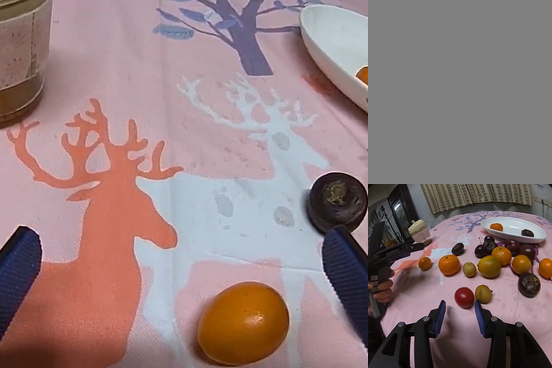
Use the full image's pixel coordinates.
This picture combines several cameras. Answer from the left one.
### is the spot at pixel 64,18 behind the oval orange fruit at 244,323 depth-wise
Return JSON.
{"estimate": true}

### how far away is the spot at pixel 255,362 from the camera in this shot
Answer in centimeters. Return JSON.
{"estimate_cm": 14.1}

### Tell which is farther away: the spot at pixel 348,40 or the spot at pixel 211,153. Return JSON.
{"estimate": "spot at pixel 348,40"}

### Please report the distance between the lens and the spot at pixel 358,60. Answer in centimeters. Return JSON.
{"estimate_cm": 35.4}

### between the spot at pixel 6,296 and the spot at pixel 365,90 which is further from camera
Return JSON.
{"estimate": "spot at pixel 365,90"}

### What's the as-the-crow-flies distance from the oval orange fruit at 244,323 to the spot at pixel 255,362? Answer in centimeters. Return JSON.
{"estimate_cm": 3.2}

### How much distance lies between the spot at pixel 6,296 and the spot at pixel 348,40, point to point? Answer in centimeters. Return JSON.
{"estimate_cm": 44.1}

